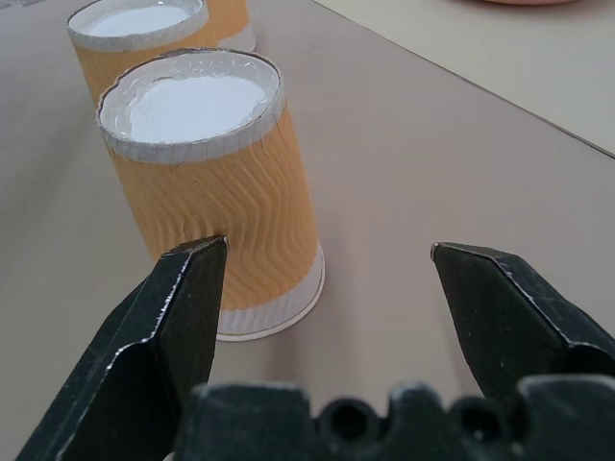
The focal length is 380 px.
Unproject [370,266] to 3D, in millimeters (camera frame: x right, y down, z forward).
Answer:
(29, 17, 164)

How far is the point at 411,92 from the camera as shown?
0.849 ft

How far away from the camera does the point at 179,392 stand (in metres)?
0.064

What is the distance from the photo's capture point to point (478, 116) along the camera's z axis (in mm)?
237

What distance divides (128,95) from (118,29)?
5.4cm

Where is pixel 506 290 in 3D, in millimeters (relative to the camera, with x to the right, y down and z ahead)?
(38, 12, 70)

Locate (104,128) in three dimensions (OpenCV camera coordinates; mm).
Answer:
(-53, -27, 102)

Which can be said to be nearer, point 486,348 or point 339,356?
point 486,348

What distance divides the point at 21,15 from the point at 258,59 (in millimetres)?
410

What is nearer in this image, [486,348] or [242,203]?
[486,348]

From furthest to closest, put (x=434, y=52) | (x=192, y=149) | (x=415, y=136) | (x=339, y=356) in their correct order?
(x=434, y=52) > (x=415, y=136) > (x=339, y=356) > (x=192, y=149)

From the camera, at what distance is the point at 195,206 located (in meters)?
0.108

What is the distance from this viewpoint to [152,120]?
0.105 meters

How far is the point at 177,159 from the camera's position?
0.328 ft

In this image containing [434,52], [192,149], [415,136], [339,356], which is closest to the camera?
[192,149]

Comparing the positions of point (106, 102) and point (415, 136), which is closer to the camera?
point (106, 102)

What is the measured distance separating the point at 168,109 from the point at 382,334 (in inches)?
4.17

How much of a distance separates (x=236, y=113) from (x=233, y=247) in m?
0.040

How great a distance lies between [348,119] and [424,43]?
0.421 ft

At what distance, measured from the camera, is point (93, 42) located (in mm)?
145

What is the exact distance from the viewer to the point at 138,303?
2.51 inches

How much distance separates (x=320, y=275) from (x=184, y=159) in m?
0.080

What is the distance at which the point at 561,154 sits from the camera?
210mm
